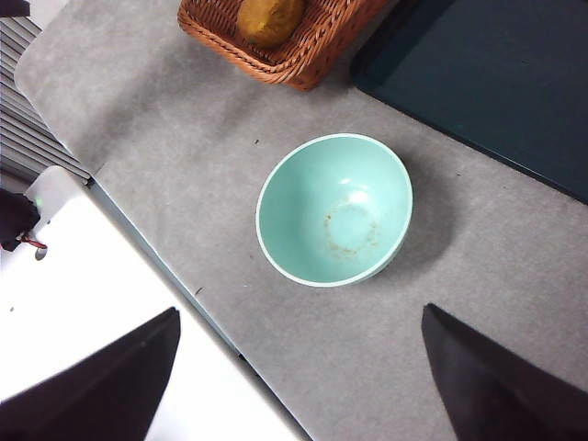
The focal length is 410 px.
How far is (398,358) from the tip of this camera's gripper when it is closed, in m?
0.203

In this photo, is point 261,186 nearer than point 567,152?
No

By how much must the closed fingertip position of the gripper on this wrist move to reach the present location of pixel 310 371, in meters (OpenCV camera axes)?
(0.006, 0.089, 0.198)

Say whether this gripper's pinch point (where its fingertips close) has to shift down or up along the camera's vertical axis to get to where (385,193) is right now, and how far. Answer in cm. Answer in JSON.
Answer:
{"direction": "up", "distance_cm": 5.0}

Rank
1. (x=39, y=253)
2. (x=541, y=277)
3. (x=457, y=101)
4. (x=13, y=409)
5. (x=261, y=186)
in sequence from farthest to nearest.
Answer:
(x=39, y=253)
(x=261, y=186)
(x=457, y=101)
(x=541, y=277)
(x=13, y=409)

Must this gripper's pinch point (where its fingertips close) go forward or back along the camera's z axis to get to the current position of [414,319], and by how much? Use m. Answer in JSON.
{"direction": "forward", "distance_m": 0.183}

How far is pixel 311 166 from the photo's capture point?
0.345m

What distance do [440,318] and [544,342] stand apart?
0.208m

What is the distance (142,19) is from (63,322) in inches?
16.06

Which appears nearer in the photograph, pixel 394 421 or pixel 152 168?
pixel 394 421

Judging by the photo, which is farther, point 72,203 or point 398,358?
point 72,203

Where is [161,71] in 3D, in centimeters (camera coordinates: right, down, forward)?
(-17.5, -18.5, 52.0)

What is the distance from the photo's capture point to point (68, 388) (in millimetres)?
79

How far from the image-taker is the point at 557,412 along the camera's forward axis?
6.9 cm

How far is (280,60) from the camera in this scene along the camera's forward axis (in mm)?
440

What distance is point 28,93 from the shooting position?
62.2 centimetres

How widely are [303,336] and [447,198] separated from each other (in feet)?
0.521

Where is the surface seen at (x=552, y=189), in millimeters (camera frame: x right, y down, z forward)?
(181, -21, 300)

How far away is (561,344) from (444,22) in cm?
28.6

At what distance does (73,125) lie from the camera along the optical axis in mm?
550

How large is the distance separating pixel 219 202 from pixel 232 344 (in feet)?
0.454

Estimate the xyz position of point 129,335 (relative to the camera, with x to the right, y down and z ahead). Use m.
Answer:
(-0.042, 0.029, 0.103)

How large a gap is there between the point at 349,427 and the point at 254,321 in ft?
0.370

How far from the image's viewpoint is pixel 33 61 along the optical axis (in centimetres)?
65.0

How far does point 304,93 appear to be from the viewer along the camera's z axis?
16.57 inches

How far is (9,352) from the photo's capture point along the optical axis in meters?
0.453

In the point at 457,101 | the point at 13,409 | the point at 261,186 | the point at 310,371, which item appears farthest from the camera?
the point at 261,186
